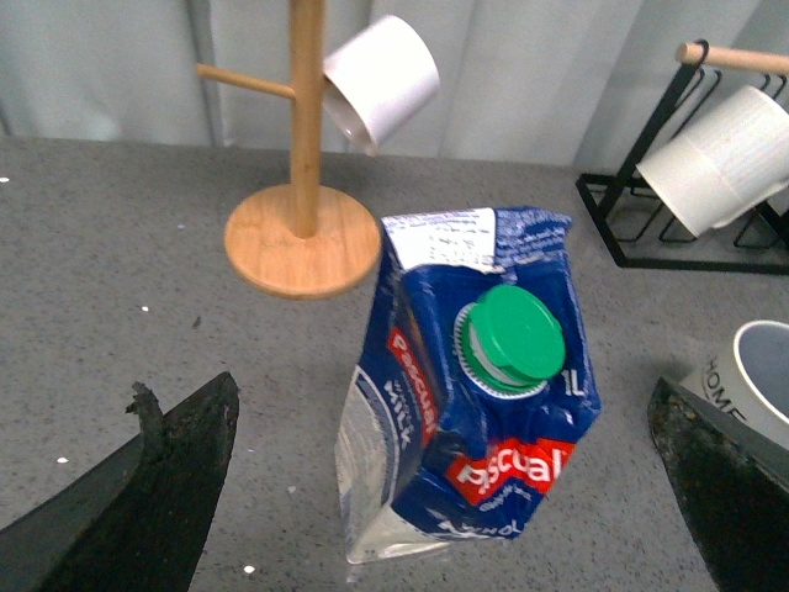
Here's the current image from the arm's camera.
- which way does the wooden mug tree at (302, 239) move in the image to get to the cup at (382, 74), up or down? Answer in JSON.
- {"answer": "up"}
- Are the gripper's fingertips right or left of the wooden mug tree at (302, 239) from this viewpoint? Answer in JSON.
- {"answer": "right"}
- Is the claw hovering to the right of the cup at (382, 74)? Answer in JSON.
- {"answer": true}
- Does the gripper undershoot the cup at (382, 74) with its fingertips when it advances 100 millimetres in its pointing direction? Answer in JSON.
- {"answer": true}
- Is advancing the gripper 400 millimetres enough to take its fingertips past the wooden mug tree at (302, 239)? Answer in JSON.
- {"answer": true}
